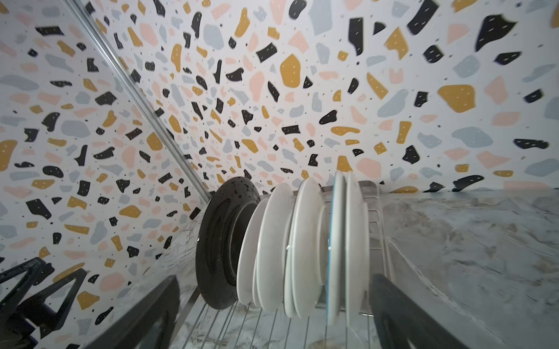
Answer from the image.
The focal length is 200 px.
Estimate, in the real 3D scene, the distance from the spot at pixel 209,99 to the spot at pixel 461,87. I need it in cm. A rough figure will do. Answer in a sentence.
The 3D distance between the spot at pixel 209,99 and the spot at pixel 461,87 comes to 60cm.
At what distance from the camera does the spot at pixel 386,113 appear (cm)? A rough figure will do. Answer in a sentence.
The spot at pixel 386,113 is at a depth of 42cm.
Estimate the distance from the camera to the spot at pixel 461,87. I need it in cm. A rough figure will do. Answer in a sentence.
The range from the camera to the spot at pixel 461,87 is 34cm.
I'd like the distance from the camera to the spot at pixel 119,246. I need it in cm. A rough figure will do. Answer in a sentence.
The camera depth at the spot at pixel 119,246 is 65cm.
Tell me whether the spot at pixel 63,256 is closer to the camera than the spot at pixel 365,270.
no
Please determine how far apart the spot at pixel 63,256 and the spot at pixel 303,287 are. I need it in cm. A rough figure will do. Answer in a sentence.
A straight line from the spot at pixel 63,256 to the spot at pixel 303,287 would be 71cm long.
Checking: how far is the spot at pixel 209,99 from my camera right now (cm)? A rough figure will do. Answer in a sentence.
In this image, the depth of the spot at pixel 209,99 is roughly 61cm.
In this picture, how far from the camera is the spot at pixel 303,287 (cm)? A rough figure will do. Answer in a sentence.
The spot at pixel 303,287 is at a depth of 24cm.
